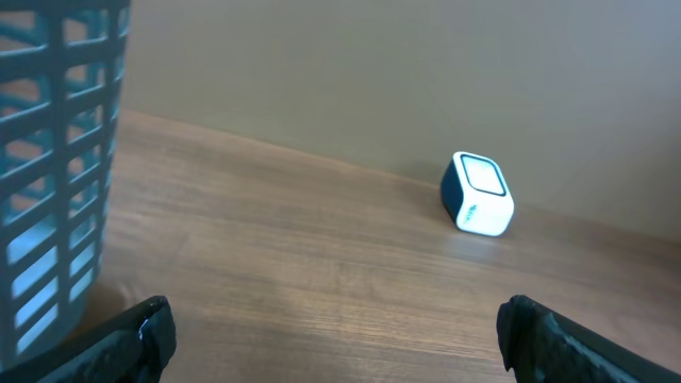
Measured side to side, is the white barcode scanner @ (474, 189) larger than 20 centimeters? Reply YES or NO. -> NO
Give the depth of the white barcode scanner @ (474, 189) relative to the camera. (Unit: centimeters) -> ~52.7 centimeters
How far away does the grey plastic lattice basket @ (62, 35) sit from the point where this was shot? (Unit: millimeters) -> ~138 millimeters
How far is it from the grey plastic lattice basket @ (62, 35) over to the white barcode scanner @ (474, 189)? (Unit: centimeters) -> ~50.4 centimeters
